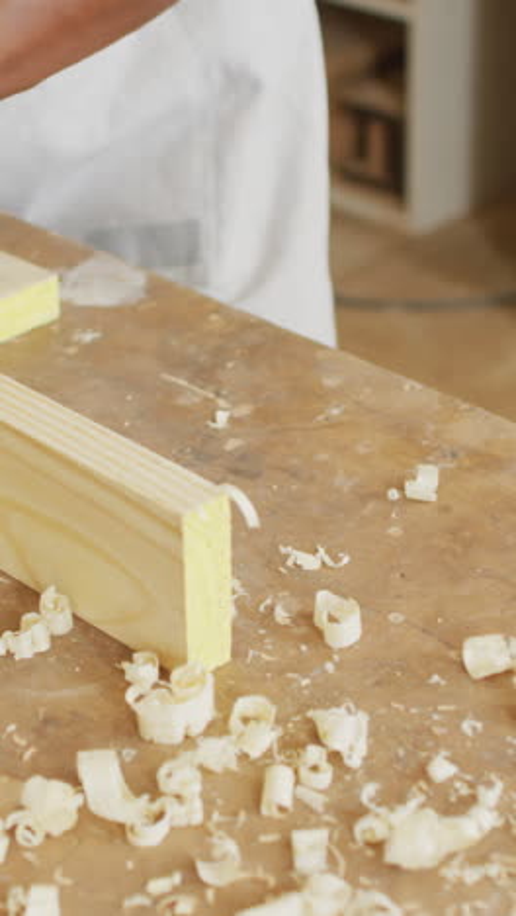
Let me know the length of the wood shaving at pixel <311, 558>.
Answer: 0.04 meters.
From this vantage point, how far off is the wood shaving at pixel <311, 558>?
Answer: 1.41 meters.
